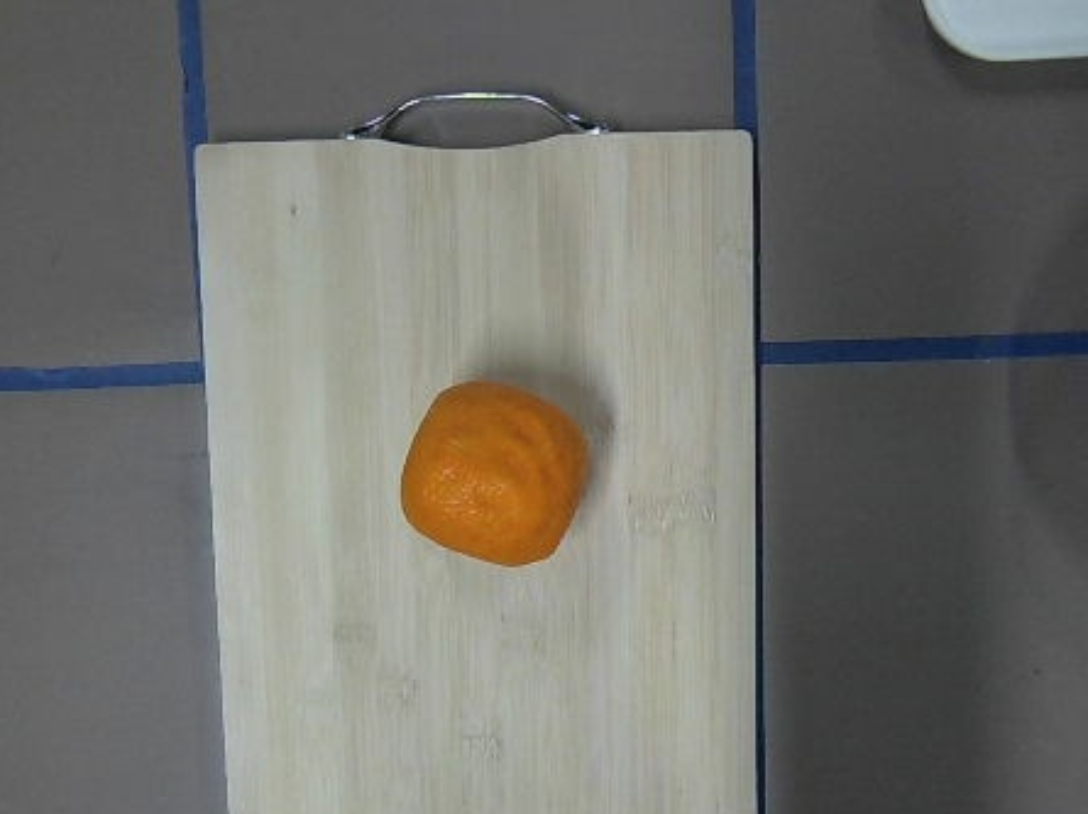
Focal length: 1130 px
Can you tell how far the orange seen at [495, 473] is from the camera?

430 millimeters

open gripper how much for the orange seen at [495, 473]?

70 millimeters

